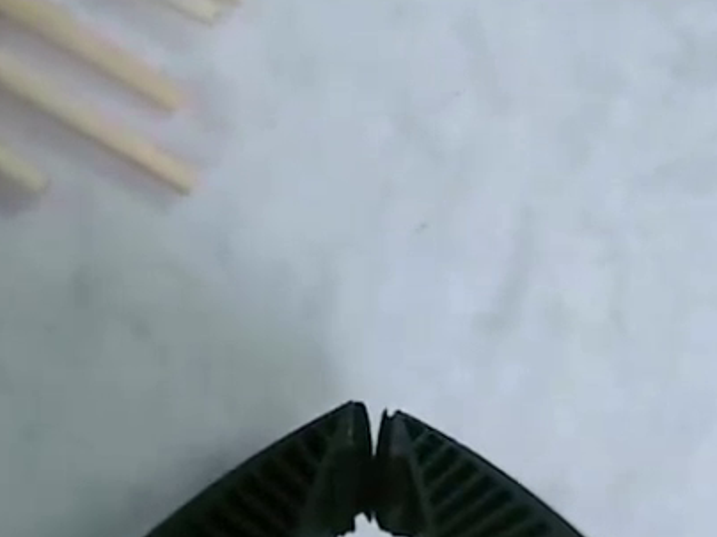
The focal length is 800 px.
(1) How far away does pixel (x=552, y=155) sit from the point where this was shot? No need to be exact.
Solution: 15 cm.
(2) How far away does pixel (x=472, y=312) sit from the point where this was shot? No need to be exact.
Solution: 15 cm.
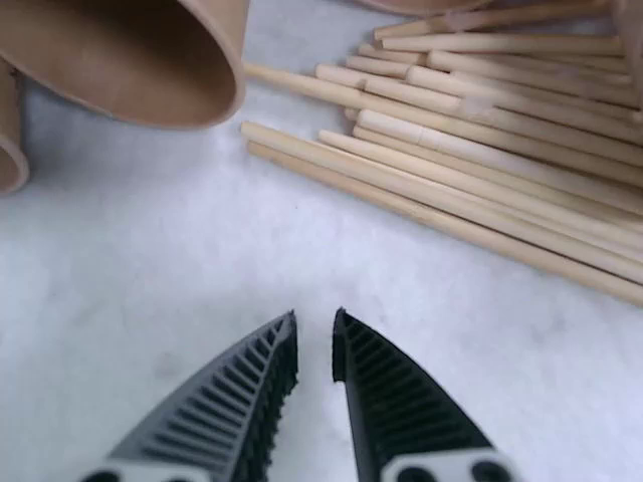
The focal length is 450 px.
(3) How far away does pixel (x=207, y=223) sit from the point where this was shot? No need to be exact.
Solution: 15 cm.
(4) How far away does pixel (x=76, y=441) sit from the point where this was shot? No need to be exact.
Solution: 14 cm.
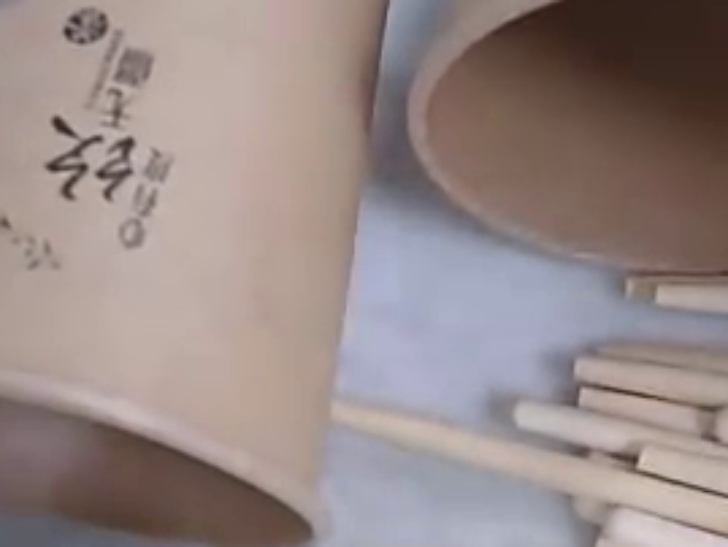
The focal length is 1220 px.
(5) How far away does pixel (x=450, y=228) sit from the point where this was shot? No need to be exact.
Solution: 20 cm.
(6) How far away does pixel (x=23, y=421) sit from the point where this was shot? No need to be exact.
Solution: 20 cm.
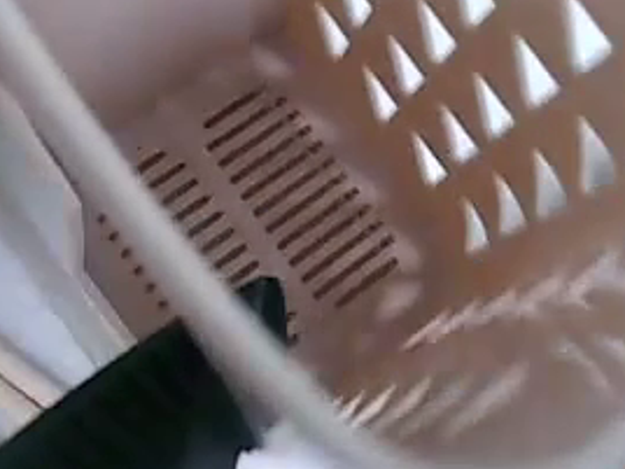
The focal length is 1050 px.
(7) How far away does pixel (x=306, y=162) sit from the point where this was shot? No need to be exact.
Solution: 23 cm.
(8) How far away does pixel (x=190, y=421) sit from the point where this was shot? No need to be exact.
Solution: 11 cm.
